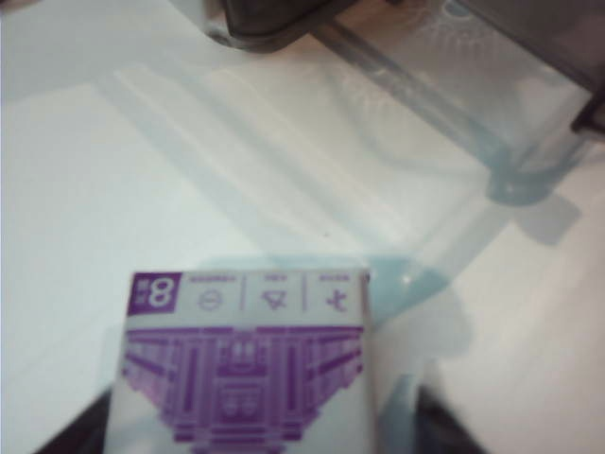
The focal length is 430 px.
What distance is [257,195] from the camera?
137mm

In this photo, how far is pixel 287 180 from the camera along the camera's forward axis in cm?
14.0

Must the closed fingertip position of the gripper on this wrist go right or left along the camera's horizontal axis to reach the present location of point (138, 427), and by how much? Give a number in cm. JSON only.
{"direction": "left", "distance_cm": 2.2}

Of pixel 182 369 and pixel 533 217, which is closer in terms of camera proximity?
pixel 182 369

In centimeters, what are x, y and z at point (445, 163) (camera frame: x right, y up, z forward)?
(4.5, 2.2, 14.5)

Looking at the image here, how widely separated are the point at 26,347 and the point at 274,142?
3.68 inches

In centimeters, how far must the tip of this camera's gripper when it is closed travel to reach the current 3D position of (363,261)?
5.0

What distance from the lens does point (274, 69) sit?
0.162m

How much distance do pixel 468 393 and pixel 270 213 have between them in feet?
0.246

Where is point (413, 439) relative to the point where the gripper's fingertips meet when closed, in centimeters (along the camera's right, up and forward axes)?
(3.5, -1.4, 1.2)

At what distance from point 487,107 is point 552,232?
0.051m

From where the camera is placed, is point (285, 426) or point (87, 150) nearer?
point (285, 426)

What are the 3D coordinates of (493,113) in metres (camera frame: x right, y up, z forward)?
(0.066, 0.041, 0.155)

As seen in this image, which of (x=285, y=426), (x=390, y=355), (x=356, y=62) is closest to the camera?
(x=285, y=426)

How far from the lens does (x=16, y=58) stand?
6.37 inches

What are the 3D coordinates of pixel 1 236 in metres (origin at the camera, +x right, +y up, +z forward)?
(-0.092, -0.003, 0.129)

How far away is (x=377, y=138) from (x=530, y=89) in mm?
64

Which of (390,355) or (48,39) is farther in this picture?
(48,39)

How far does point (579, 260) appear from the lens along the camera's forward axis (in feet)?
0.426

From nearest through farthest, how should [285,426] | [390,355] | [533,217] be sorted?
[285,426], [390,355], [533,217]

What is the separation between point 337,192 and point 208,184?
0.136ft

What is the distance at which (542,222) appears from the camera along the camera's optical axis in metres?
0.135

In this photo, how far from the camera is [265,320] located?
0.292ft

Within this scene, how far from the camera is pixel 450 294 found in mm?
124

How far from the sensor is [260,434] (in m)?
0.079

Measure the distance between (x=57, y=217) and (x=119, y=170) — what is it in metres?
0.023
